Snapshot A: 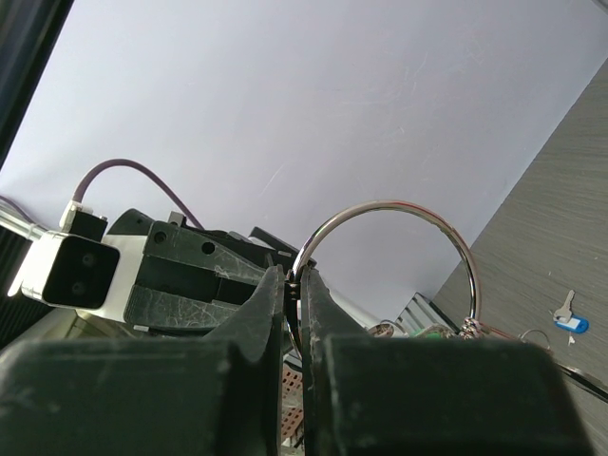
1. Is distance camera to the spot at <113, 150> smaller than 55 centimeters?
no
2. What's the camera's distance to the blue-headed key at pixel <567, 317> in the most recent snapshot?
51.6 centimeters
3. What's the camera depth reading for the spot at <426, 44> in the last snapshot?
74.7 centimeters
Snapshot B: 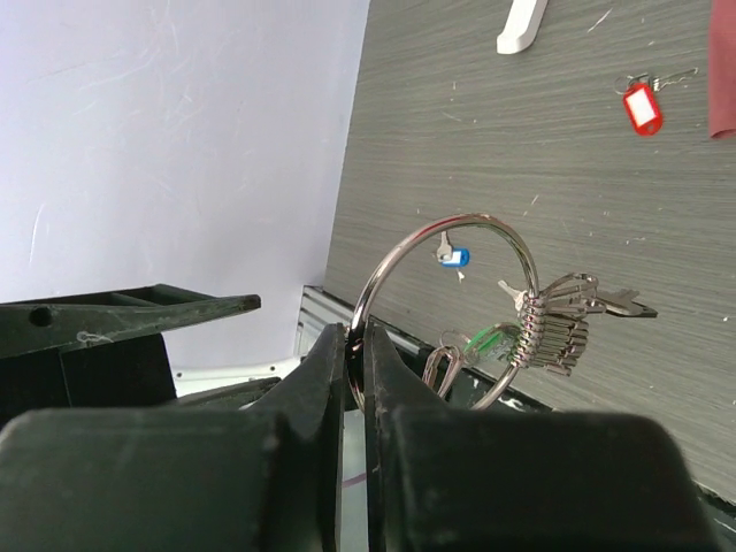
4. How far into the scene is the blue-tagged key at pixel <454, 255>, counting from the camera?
55.6 centimeters
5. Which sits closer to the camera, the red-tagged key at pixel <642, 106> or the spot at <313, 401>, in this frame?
the spot at <313, 401>
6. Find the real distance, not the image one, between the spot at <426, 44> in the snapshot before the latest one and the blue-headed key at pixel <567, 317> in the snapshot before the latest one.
56.3 centimeters
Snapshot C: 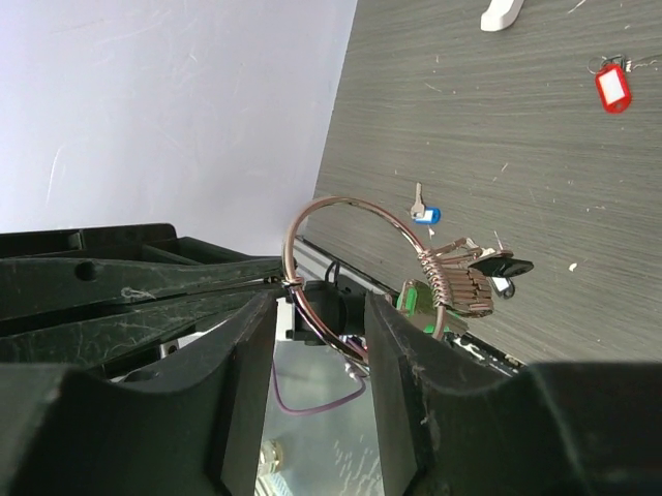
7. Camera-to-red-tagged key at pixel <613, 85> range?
37.5 centimeters
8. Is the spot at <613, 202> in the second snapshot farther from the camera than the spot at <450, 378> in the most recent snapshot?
yes
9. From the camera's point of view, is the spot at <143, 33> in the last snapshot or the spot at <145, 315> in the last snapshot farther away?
the spot at <143, 33> in the last snapshot
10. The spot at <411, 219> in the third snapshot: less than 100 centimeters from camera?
yes
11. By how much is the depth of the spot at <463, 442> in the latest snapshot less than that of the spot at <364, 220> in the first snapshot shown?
78.1 centimeters
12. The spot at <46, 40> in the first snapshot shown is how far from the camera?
66.8 centimeters
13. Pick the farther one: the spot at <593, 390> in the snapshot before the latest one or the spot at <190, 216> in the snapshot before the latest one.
the spot at <190, 216> in the snapshot before the latest one
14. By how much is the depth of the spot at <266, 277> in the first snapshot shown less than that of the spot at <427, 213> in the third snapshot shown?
42.4 centimeters
